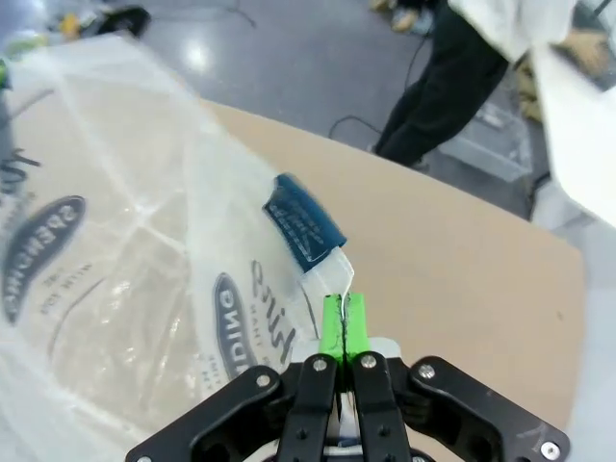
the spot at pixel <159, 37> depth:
1.67 meters
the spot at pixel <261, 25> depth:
1.90 meters
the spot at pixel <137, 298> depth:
0.36 meters
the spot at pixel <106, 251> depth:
0.37 meters
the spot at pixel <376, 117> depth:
1.81 meters
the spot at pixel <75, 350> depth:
0.30 meters
